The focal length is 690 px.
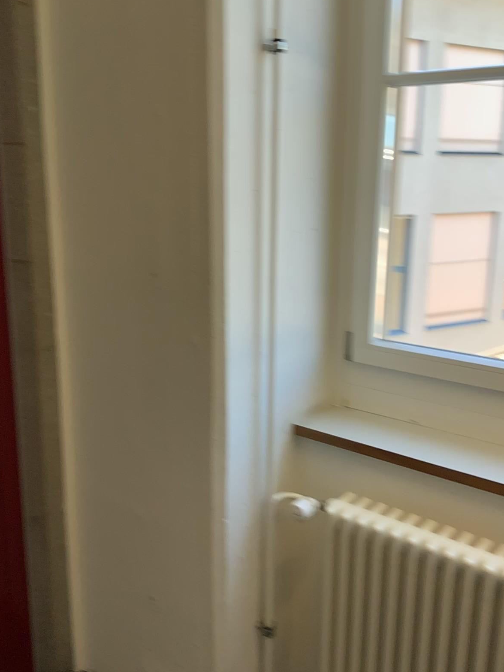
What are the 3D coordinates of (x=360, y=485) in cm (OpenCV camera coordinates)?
(30, 41, 189)

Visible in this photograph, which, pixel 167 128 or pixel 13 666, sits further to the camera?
pixel 13 666

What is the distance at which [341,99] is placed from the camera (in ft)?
6.33

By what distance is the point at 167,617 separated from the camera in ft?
6.40

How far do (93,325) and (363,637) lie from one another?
1.09 meters

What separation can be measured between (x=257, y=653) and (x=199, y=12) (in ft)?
5.94

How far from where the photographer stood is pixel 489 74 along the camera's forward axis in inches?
65.2

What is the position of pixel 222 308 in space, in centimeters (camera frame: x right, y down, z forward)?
(-7, -7, 169)

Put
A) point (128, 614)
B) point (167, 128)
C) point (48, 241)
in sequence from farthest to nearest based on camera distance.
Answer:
point (128, 614)
point (48, 241)
point (167, 128)

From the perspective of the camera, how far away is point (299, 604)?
1.99 meters

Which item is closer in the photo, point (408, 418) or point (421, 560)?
point (421, 560)

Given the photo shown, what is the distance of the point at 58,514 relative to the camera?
2077mm

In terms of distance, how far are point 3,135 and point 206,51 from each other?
625mm

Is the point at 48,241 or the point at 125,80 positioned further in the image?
the point at 48,241

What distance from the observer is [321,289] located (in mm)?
2056

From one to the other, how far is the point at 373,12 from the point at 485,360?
38.5 inches

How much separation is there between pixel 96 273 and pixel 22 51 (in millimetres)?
598

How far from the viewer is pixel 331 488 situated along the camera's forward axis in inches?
76.6

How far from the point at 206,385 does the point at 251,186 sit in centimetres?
51

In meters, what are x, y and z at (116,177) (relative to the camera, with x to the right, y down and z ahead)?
(-0.34, -0.40, 1.72)

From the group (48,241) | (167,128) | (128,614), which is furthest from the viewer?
(128,614)

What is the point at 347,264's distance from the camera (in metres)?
2.02

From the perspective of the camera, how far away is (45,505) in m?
2.05
